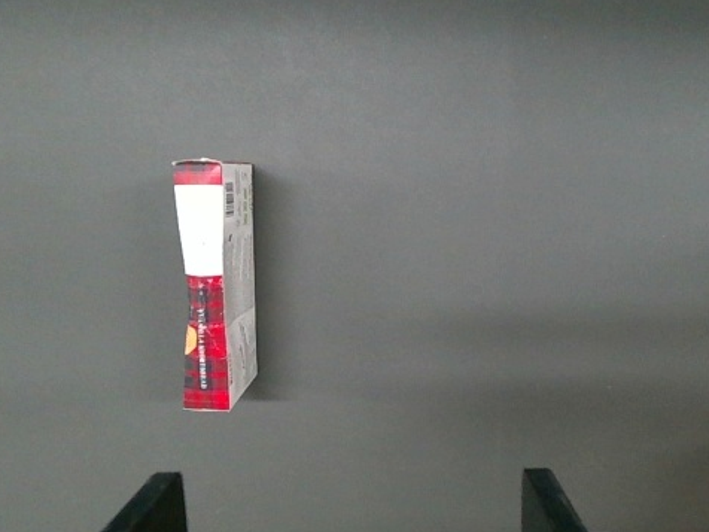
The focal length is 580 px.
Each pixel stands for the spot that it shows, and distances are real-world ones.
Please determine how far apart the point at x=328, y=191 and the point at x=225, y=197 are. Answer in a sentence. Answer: Measured point to point, the point at x=328, y=191 and the point at x=225, y=197 are 11.5 cm apart.
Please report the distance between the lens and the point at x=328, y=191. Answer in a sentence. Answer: The distance from the camera to the point at x=328, y=191 comes out to 54.8 cm.
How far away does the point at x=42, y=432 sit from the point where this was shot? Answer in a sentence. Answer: Judging by eye, the point at x=42, y=432 is 60.4 cm from the camera.
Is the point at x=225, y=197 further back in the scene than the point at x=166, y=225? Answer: No
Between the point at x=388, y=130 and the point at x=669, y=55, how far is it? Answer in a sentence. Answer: The distance of the point at x=669, y=55 from the point at x=388, y=130 is about 26.1 cm.
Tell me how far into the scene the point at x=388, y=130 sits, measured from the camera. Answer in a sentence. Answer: The point at x=388, y=130 lies at roughly 53.5 cm from the camera.
